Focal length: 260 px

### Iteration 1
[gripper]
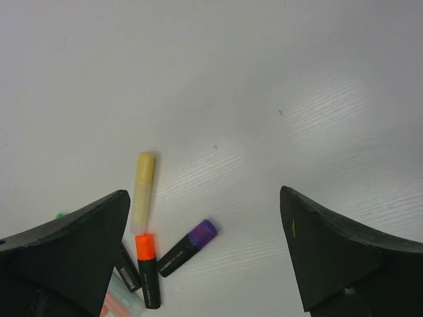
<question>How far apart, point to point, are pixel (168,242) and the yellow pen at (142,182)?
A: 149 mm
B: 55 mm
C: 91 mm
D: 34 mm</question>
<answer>C</answer>
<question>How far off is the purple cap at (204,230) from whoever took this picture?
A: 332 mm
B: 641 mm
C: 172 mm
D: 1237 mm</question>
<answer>A</answer>
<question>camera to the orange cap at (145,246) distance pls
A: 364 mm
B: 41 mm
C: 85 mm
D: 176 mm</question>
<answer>A</answer>

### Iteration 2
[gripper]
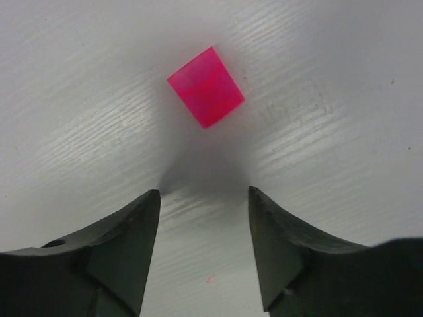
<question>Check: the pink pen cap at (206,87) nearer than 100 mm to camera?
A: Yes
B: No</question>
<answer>B</answer>
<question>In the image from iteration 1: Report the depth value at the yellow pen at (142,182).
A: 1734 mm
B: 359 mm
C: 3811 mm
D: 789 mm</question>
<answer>B</answer>

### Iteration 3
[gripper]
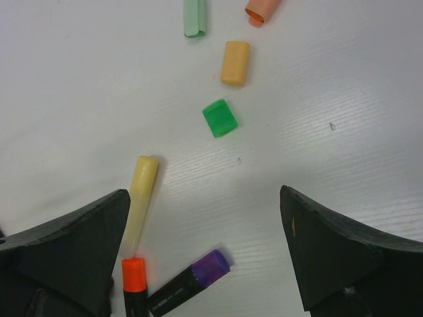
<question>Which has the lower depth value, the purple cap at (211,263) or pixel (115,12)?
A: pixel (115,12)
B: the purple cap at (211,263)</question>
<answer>B</answer>

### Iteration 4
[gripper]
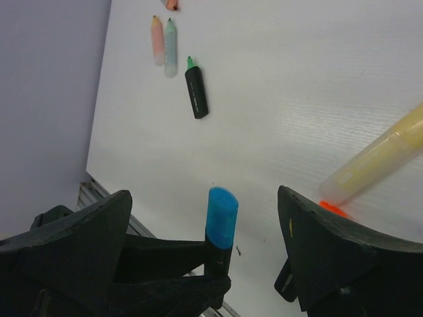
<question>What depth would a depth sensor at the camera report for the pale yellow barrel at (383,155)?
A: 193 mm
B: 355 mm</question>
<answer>A</answer>
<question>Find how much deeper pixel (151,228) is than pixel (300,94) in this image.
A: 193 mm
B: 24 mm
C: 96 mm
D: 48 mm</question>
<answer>A</answer>
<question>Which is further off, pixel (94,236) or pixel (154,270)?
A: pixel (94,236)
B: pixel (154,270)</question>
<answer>B</answer>
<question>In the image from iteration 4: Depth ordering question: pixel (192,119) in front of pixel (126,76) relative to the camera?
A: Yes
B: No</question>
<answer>A</answer>
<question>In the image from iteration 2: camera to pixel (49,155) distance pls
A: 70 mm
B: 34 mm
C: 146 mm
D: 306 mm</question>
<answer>C</answer>
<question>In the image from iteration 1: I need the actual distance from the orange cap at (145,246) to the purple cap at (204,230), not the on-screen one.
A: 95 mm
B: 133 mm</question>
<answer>A</answer>
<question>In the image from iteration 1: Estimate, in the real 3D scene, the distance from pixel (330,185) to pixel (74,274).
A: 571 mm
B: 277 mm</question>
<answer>B</answer>
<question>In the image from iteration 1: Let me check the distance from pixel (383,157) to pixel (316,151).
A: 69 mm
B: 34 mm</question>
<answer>A</answer>
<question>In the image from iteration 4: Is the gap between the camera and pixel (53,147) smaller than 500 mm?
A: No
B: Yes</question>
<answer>A</answer>
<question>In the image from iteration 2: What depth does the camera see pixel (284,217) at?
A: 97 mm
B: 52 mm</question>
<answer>A</answer>
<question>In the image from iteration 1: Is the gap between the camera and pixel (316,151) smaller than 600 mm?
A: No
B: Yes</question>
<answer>B</answer>
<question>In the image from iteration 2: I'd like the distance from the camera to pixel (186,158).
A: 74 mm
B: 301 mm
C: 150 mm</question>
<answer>C</answer>
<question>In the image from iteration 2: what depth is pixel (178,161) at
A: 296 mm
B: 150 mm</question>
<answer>B</answer>
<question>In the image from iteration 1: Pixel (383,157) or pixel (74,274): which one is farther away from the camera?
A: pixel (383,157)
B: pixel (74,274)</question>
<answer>A</answer>
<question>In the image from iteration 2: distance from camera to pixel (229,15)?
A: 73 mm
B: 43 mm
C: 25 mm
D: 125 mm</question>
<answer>D</answer>
